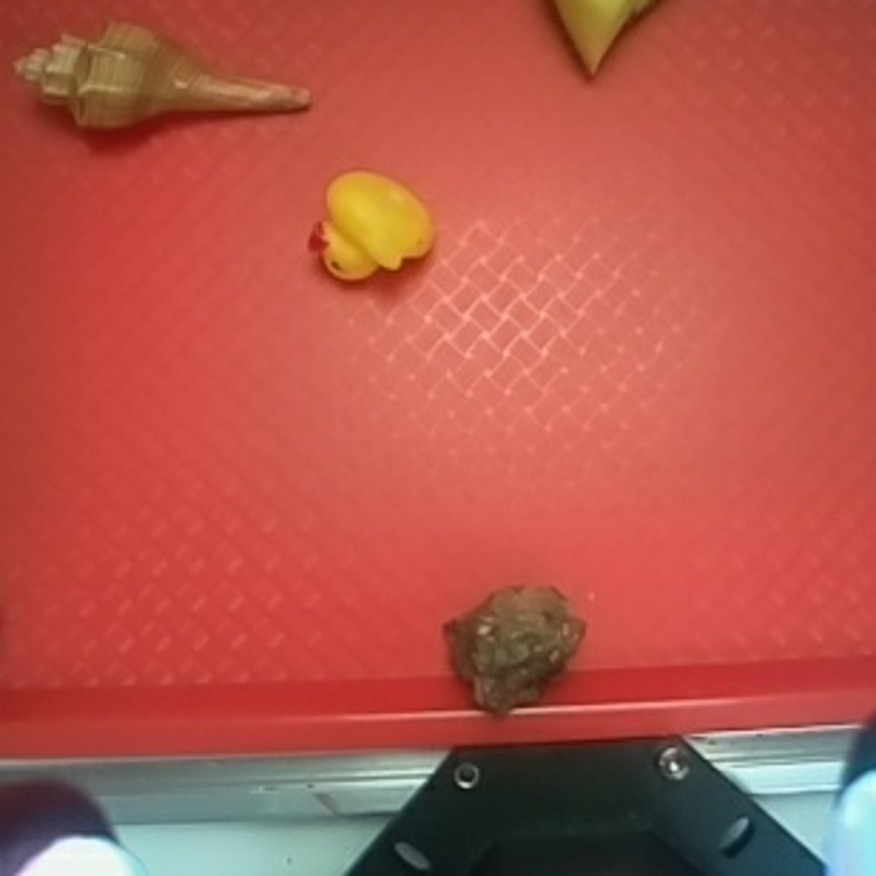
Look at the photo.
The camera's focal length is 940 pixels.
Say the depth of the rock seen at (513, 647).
25.1 cm
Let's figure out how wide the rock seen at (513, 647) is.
3.6 cm
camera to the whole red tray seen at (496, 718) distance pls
26.3 cm
